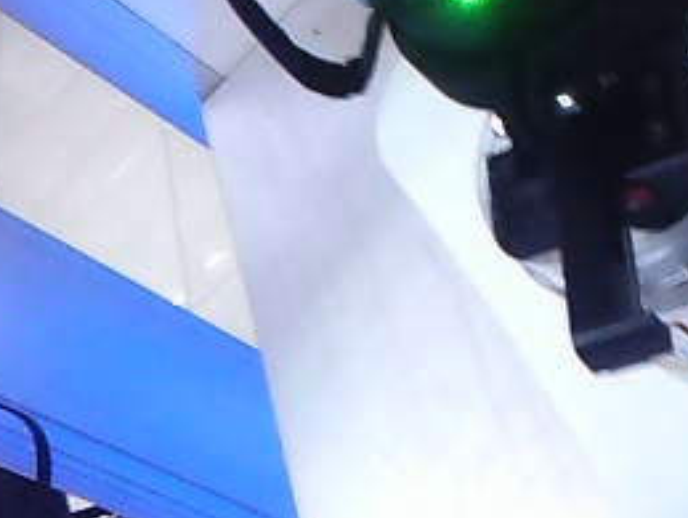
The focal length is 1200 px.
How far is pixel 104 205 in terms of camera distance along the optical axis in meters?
2.699

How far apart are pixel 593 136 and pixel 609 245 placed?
0.025 metres

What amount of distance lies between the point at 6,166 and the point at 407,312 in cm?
289.5

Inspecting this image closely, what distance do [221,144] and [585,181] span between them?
502 mm

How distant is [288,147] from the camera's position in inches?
26.09

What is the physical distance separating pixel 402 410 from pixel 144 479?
16.36 inches

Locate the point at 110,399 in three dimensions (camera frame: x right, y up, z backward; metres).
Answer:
(-0.157, -0.095, -0.846)

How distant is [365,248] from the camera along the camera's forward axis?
22.27 inches

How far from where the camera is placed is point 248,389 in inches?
36.54

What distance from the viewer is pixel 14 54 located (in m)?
3.647

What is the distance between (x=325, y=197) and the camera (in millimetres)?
611

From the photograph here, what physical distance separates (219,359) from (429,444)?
0.463 metres

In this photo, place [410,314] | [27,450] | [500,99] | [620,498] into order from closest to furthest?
[500,99] < [620,498] < [410,314] < [27,450]

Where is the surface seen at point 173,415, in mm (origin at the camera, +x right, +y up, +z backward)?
(-119, -111, -879)

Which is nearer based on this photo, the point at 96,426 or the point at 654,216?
the point at 654,216

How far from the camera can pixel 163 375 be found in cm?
88.0

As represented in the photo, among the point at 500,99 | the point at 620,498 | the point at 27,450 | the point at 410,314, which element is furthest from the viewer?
the point at 27,450

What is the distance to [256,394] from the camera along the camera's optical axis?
93.4cm

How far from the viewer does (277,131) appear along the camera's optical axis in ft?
2.225

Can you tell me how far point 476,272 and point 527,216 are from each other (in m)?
0.155

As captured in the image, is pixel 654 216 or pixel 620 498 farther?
pixel 620 498

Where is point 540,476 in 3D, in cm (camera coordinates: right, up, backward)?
(6.9, -7.7, -42.2)
